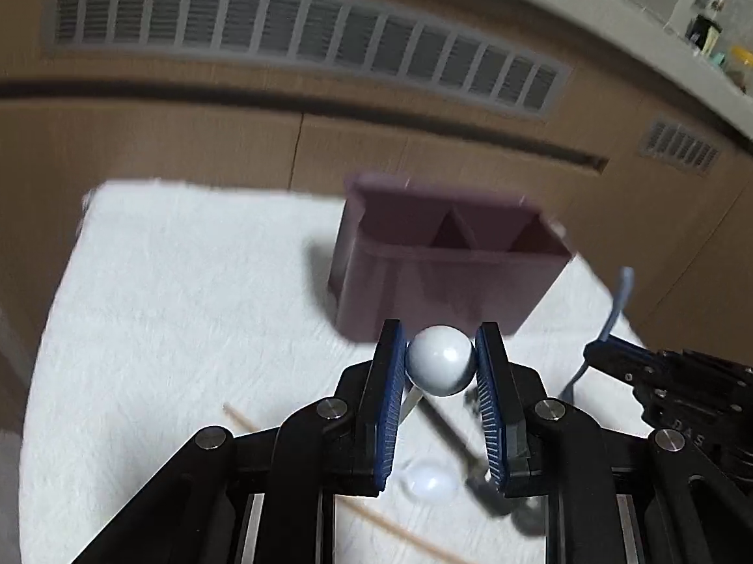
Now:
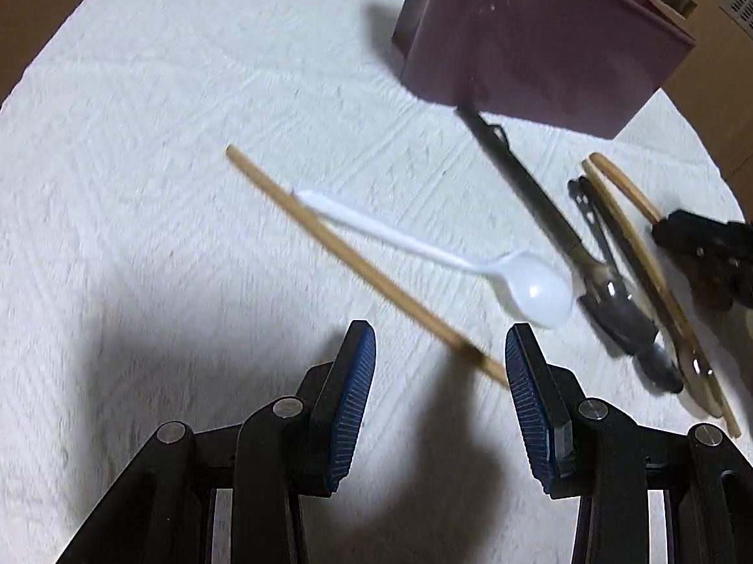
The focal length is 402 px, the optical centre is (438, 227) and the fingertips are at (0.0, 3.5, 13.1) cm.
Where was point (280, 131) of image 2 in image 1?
[255, 387]
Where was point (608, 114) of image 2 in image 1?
[510, 313]
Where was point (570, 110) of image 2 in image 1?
[476, 318]
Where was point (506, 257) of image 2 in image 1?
[409, 464]
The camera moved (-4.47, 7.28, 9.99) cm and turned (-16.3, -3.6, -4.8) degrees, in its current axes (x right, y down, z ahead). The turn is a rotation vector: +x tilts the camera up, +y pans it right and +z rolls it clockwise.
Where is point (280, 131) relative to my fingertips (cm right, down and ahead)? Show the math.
Same point in image 1: (255, 387)
Lens distortion: too large to triangulate
Estimated depth ≈ 17.4 cm
Right of the camera ≈ -7.4 cm
Down from the camera ≈ -4.5 cm
Offset = (right, down, depth) - fingertips = (-7.4, -4.5, 17.4) - (0.0, 3.5, 13.1) = (-7.4, -8.0, 4.3) cm
Would the fingertips close on that exact spot? no
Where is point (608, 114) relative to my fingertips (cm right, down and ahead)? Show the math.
Same point in image 1: (510, 313)
Lens distortion: too large to triangulate
Estimated depth ≈ 26.4 cm
Right of the camera ≈ 12.3 cm
Down from the camera ≈ -8.1 cm
Offset = (right, down, depth) - fingertips = (12.3, -8.1, 26.4) - (0.0, 3.5, 13.1) = (12.3, -11.6, 13.3) cm
Would the fingertips close on that exact spot? no
